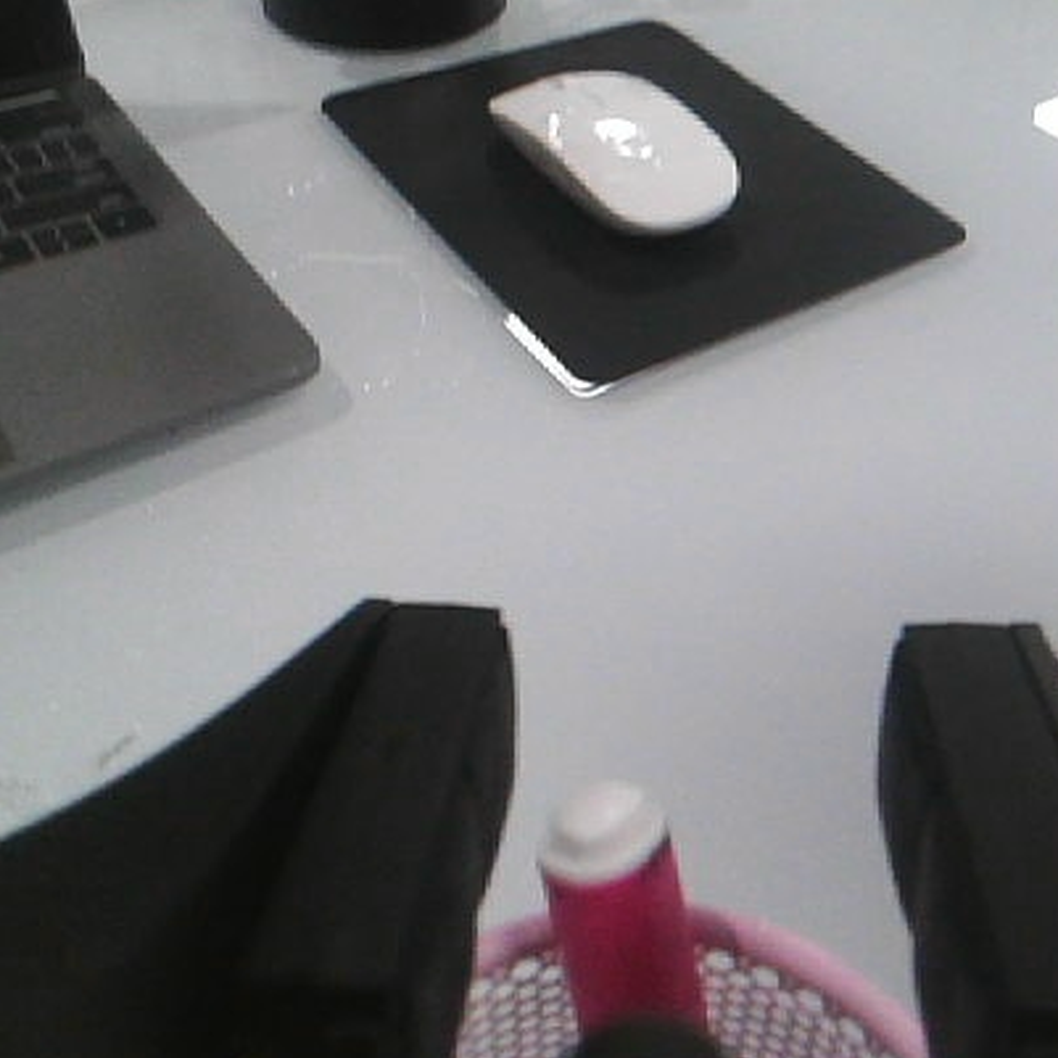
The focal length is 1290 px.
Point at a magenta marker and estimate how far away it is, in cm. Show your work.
Location: (605, 858)
Edges: (555, 926), (681, 898)
Size in pixels = sqrt((681 - 555)^2 + (926 - 898)^2) = 129 px
True size ≈ 1.4 cm
Distance from the camera = focal length * true size / size in pixels = 1290 * 1.4 / 129 = 14.0 cm
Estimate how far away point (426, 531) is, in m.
0.346
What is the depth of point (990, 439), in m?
0.389
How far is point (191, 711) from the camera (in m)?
0.298
